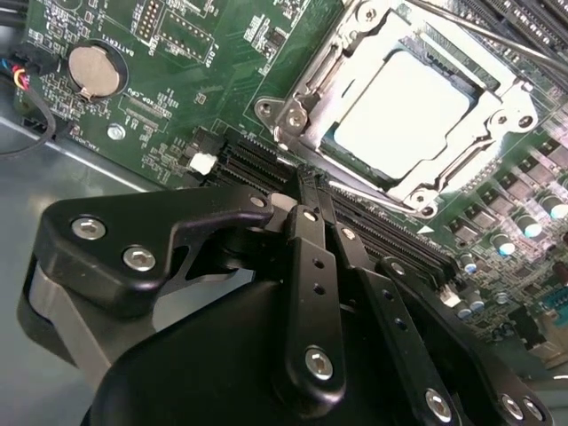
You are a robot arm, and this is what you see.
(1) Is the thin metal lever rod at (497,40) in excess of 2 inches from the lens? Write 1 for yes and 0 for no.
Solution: 1
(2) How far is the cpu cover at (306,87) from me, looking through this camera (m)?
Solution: Roughly 0.138 metres from the viewpoint.
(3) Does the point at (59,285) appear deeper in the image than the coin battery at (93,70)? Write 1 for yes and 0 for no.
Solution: 0
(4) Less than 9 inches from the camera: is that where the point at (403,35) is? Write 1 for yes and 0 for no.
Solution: 1
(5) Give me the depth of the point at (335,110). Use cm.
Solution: The depth is 14.1 centimetres.
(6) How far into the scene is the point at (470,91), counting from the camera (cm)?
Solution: That's 13.7 centimetres.
